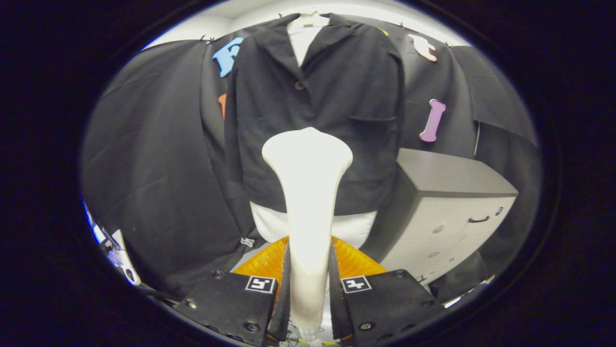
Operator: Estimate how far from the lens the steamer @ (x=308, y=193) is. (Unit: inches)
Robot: roughly 5.0 in
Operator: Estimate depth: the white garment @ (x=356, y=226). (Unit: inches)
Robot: roughly 14.5 in
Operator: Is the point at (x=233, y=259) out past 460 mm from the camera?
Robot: yes
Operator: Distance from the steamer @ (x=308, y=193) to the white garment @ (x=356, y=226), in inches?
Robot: roughly 11.8 in
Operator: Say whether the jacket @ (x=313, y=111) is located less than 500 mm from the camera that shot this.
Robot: yes
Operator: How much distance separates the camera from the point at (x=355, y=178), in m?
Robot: roughly 0.318 m
